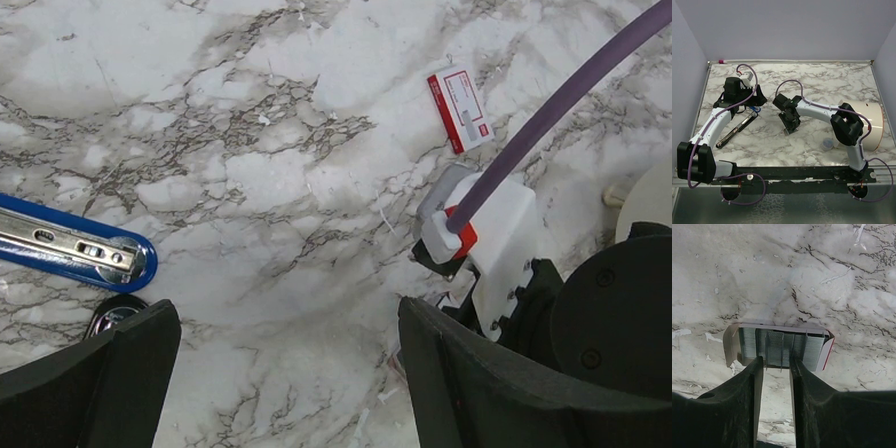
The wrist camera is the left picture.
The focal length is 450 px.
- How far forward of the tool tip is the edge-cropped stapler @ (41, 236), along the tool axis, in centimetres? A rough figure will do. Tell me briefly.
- Still 8 centimetres.
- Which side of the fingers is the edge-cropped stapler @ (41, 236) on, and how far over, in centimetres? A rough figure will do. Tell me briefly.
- For the edge-cropped stapler @ (41, 236): 13 centimetres left.
